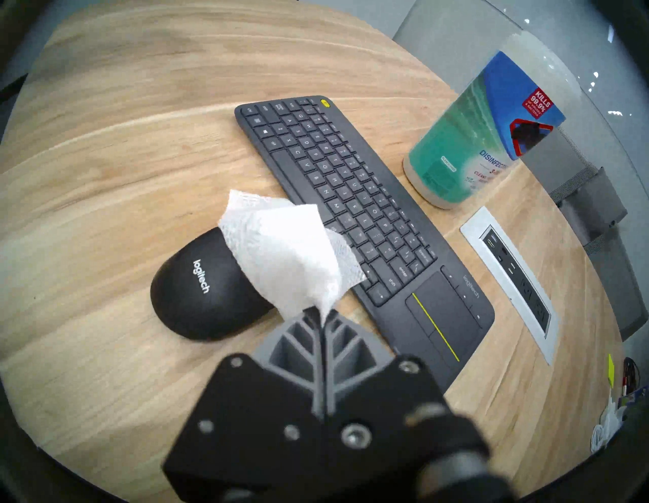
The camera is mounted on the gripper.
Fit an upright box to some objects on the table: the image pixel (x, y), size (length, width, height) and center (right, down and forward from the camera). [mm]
- black keyboard: [420, 296]; [338, 131, 22]; [42, -36, 254] mm

